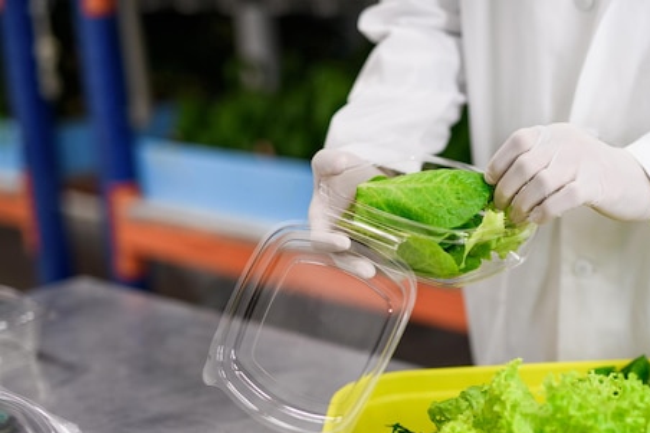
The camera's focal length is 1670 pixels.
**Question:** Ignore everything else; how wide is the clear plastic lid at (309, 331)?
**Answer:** 0.5 ft

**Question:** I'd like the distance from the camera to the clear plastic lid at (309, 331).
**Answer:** 5.2 ft

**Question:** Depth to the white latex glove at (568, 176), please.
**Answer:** 4.8 ft

